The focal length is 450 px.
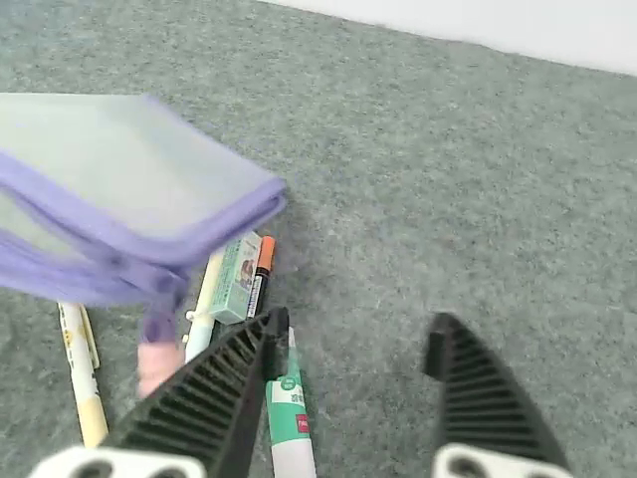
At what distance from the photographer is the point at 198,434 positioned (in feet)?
0.274

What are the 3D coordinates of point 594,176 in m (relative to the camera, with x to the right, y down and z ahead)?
(0.223, -0.053, 0.378)

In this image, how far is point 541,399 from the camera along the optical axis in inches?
10.25

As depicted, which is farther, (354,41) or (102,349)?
(354,41)

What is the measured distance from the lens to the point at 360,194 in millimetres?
337

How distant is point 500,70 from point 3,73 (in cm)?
45.0

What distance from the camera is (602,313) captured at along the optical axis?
0.299m

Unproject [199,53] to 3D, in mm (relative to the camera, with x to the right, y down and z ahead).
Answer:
(-118, -171, 414)

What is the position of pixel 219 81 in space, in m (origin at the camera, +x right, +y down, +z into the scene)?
(-0.095, -0.139, 0.394)

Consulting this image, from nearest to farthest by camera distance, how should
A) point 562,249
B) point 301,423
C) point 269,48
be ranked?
point 301,423 < point 562,249 < point 269,48

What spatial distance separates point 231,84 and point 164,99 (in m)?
0.058

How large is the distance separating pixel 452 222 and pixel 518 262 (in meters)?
0.053

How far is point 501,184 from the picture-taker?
0.360m

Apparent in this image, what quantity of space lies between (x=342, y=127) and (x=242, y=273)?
168 millimetres

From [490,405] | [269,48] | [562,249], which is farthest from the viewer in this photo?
[269,48]

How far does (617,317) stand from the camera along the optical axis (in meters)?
0.299

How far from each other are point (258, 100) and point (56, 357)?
0.812 feet

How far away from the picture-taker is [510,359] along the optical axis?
0.894 ft

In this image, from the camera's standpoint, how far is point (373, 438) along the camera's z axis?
0.238 m

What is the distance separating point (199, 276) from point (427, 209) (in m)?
0.170

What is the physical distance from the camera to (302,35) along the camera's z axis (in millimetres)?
450

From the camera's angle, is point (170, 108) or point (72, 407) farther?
point (170, 108)

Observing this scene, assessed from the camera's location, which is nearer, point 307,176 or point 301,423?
point 301,423
